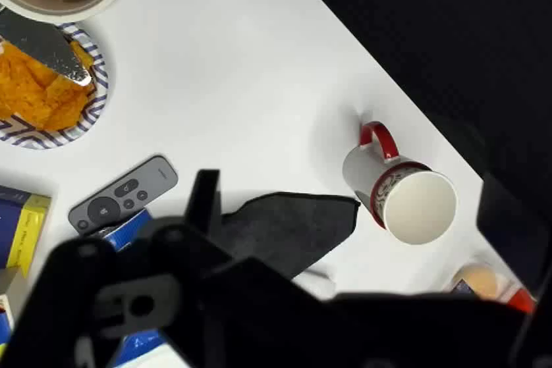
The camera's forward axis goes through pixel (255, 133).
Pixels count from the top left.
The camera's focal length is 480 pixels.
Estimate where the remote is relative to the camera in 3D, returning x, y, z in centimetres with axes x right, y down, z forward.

(-13.3, 6.0, 60.2)

